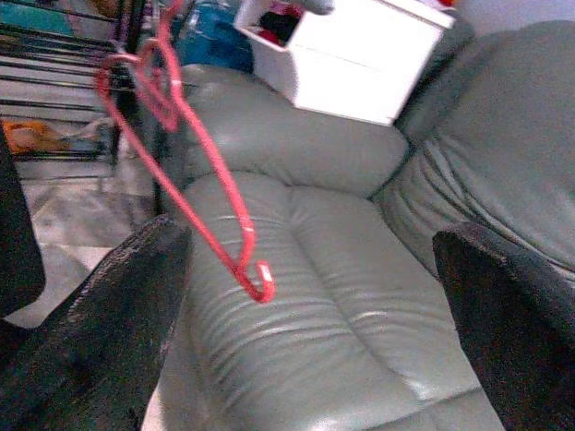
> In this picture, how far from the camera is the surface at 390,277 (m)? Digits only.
0.745
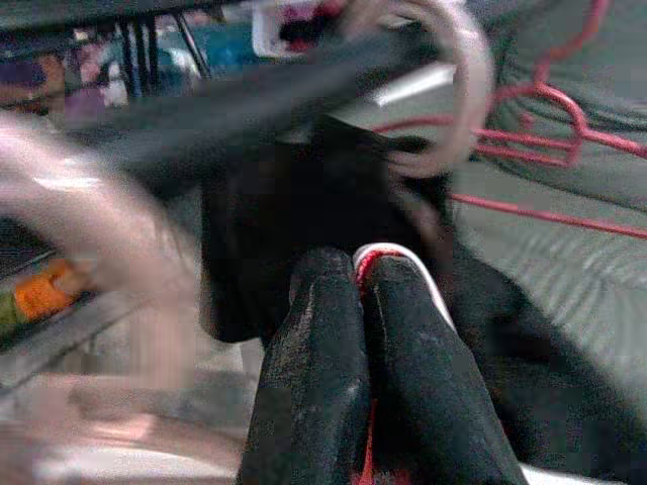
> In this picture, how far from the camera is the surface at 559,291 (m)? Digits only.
0.624
